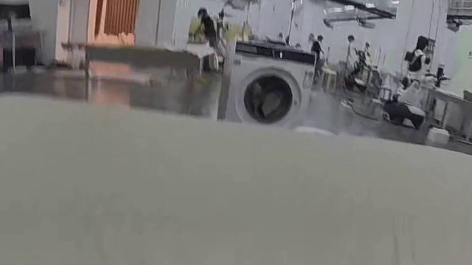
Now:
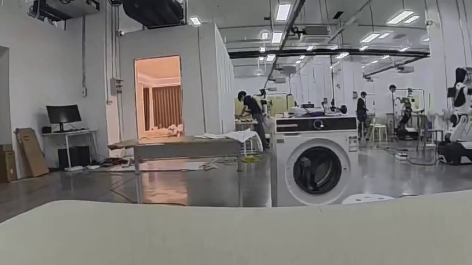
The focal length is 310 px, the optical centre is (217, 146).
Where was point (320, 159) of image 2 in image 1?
[270, 89]
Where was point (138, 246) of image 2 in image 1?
[95, 142]
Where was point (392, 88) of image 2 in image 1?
[351, 38]
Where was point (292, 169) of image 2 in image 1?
[244, 93]
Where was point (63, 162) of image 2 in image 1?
[7, 61]
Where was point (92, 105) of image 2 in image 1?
[44, 5]
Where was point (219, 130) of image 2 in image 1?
[173, 45]
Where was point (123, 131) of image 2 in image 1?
[72, 34]
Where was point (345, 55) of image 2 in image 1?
out of view
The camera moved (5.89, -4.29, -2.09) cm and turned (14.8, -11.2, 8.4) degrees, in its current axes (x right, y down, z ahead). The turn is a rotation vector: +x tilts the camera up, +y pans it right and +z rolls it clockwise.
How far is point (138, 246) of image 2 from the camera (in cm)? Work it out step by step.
In image 1: (95, 142)
Lens distortion: too large to triangulate
Depth ≈ 70.2 cm
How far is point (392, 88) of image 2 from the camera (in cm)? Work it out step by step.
In image 1: (351, 38)
Lens distortion: too large to triangulate
Depth ≈ 726.6 cm
